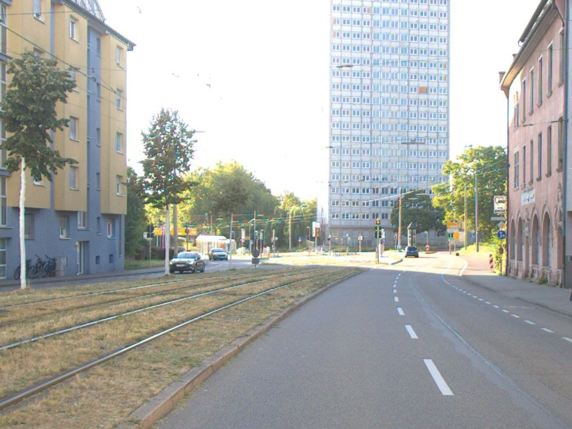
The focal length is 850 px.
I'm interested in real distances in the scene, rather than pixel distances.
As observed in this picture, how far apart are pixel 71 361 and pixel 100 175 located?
157 ft

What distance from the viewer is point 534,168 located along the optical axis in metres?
43.6

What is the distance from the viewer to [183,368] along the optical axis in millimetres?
9962

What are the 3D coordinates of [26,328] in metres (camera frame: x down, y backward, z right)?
(1.77, -14.09, -4.23)

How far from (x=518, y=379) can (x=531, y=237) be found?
36.1 metres

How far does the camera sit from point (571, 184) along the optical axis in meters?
33.9

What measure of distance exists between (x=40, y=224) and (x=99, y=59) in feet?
44.5

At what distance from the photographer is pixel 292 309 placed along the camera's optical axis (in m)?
21.1

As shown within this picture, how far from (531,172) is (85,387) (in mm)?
40056

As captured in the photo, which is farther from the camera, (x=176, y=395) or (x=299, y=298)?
(x=299, y=298)

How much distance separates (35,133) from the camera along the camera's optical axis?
1044 inches

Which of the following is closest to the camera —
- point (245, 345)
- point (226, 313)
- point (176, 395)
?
point (176, 395)

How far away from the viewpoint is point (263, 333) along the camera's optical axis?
15187 mm

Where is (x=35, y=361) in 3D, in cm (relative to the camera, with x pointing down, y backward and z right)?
(164, -1006, -291)

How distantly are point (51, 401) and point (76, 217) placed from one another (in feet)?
153

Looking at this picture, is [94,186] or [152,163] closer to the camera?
[152,163]

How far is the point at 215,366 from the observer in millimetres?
10569

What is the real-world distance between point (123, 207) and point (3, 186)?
15560 millimetres

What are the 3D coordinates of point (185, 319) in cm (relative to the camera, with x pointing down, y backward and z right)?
(188, -1614, -189)

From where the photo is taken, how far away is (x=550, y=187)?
1519 inches

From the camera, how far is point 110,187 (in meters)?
57.0

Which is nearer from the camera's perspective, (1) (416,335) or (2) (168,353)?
(2) (168,353)

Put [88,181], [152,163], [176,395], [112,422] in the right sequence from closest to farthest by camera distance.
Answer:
[112,422], [176,395], [152,163], [88,181]
